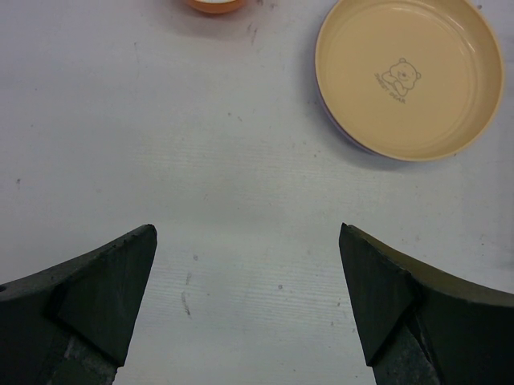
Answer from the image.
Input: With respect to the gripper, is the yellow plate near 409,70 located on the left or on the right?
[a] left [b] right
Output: [b]
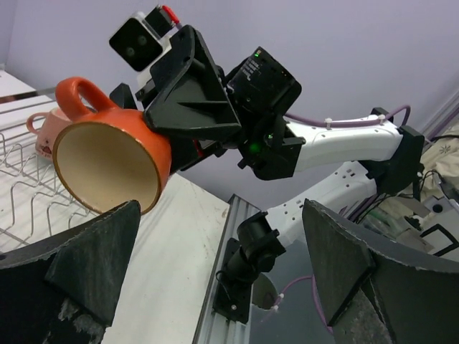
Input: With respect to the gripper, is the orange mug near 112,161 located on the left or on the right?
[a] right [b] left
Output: [b]
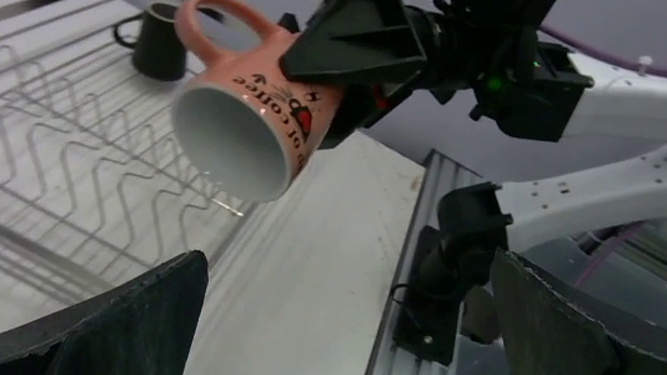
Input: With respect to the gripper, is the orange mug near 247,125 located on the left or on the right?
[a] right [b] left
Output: [b]
